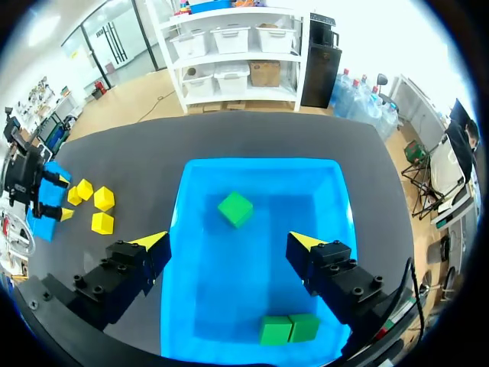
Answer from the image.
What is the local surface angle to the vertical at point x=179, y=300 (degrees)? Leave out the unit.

4

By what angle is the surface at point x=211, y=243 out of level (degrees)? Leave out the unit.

1

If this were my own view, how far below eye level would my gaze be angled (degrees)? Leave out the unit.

62

